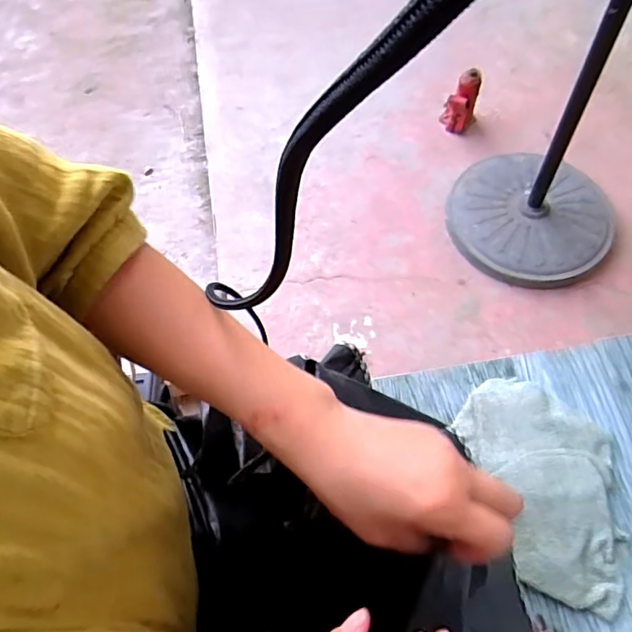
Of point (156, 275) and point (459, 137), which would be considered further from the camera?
point (459, 137)

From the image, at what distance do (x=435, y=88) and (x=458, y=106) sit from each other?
0.202 m

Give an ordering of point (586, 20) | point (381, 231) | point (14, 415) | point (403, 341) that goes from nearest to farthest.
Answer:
point (14, 415), point (403, 341), point (381, 231), point (586, 20)

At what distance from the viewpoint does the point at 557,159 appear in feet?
3.733

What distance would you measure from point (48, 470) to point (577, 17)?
71.91 inches

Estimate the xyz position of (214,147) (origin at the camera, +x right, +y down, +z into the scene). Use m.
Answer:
(-0.276, -0.459, 1.468)

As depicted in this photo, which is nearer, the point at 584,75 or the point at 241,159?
the point at 584,75

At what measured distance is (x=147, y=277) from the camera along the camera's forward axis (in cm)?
33.0

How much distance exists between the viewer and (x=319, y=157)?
1.452 metres

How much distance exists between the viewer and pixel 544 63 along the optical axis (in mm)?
1509

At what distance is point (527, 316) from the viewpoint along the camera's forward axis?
1220 millimetres

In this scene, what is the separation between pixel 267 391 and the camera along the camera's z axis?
314 mm

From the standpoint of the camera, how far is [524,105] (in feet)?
4.786

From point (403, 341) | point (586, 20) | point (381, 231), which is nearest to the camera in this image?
point (403, 341)

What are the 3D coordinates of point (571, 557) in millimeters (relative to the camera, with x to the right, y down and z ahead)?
(243, 230, 513)

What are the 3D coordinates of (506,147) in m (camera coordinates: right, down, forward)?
(0.494, -0.438, 1.403)

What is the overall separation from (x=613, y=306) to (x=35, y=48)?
1.931m

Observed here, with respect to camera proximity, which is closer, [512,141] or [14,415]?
[14,415]

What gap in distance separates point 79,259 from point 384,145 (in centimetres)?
129.4

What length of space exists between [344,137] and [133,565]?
56.02 inches

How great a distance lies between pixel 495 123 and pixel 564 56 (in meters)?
0.295

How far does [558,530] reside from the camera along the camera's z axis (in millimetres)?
519

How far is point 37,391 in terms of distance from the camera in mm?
197
